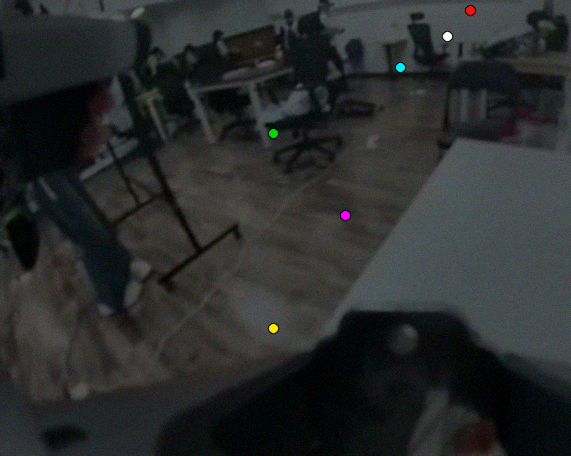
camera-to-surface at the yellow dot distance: 1.36 m
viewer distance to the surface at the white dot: 4.09 m
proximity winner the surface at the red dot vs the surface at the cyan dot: The surface at the red dot
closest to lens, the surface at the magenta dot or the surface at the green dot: The surface at the magenta dot
